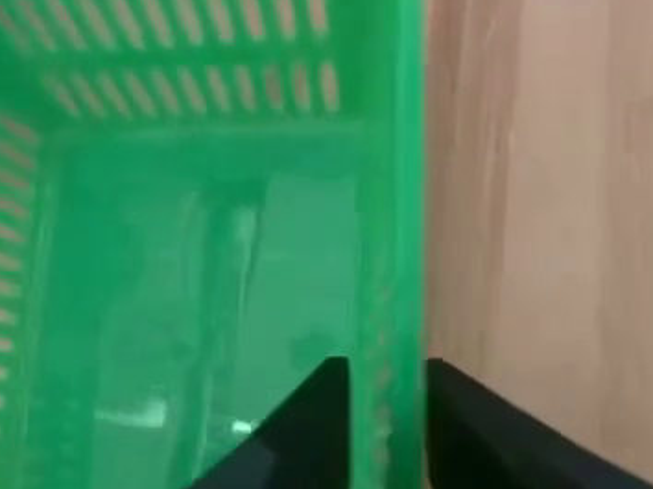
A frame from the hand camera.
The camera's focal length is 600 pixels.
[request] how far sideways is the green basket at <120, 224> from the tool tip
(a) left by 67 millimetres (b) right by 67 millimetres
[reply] a
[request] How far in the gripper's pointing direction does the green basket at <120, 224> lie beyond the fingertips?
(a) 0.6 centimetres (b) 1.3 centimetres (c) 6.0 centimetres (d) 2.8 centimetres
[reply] c
